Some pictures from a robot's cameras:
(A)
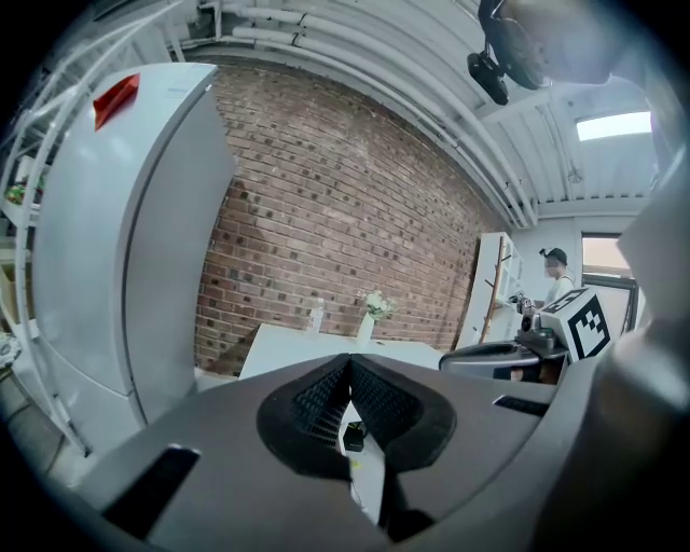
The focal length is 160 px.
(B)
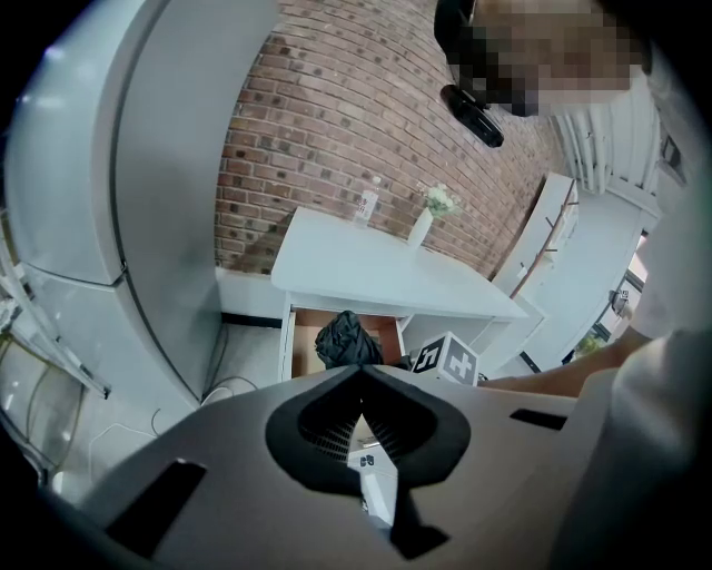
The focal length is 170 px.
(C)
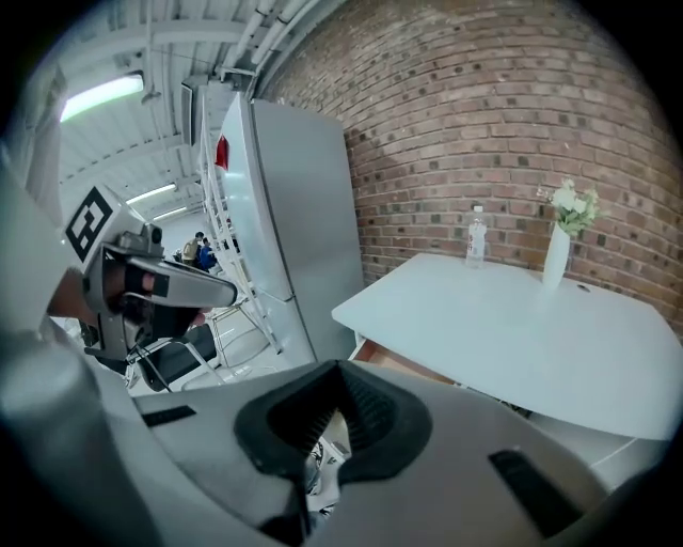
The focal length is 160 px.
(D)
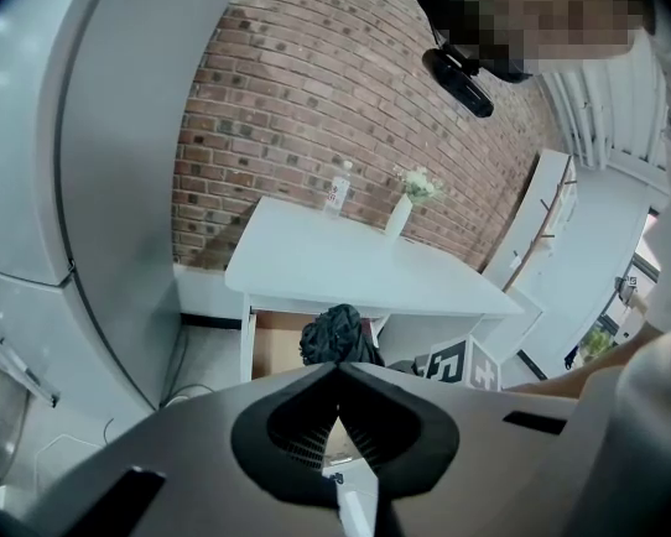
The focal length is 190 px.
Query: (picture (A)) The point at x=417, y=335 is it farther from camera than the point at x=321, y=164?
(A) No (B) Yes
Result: B
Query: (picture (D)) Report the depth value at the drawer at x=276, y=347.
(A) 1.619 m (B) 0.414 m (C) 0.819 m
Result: B
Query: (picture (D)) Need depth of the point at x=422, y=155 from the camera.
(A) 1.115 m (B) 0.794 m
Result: B
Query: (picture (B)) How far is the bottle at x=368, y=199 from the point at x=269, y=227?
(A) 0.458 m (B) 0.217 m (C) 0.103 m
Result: A
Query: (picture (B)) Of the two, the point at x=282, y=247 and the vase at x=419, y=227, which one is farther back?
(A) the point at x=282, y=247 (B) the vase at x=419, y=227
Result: B
